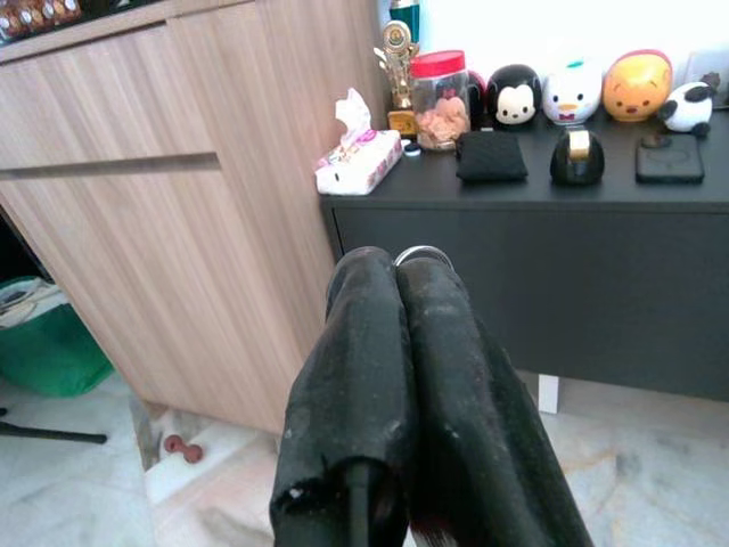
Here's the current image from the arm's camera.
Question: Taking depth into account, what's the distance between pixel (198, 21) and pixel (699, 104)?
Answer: About 68.1 centimeters.

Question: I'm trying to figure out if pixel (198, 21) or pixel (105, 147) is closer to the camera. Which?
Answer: Should be pixel (198, 21).

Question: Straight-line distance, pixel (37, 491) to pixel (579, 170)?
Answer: I'd say 125.0 centimeters.

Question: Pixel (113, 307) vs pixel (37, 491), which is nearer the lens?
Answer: The nearer one is pixel (113, 307).

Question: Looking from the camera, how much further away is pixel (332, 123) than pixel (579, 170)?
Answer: About 16.3 centimeters further away.

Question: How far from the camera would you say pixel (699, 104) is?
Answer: I'd say 65.2 centimeters.

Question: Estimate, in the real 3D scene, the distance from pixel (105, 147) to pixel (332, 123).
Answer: I get 33.9 centimeters.

